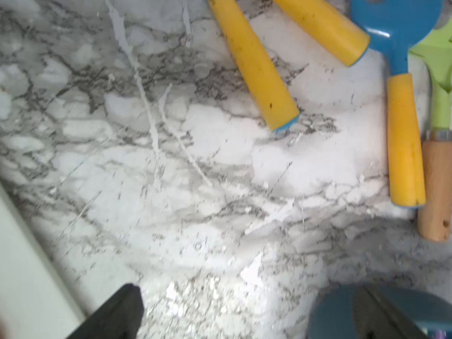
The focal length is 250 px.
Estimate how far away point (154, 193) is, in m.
0.19
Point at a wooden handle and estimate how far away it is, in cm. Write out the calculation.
Location: (437, 175)
Edge pixels: (432, 241), (439, 140)
Apparent size = √((439 - 432)² + (241 - 140)²) = 101 px
Physical size ≈ 7.8 cm
Distance = focal length · physical size / apparent size = 250 · 7.8 / 101 = 19.3 cm
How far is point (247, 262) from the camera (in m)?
0.20
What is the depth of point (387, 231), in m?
0.22
